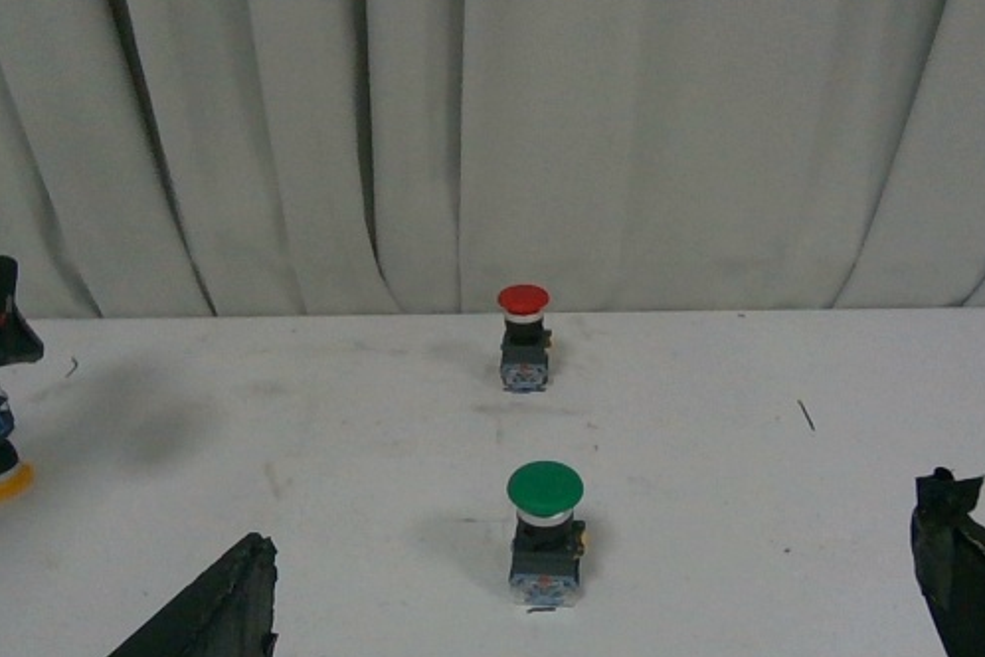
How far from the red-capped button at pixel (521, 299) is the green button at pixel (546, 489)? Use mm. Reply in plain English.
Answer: The red-capped button at pixel (521, 299) lies at a distance from the green button at pixel (546, 489) of about 217mm.
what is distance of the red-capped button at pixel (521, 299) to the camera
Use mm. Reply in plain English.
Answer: In camera coordinates, the red-capped button at pixel (521, 299) has a depth of 578mm.
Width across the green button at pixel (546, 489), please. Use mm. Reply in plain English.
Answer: The real width of the green button at pixel (546, 489) is roughly 37mm.
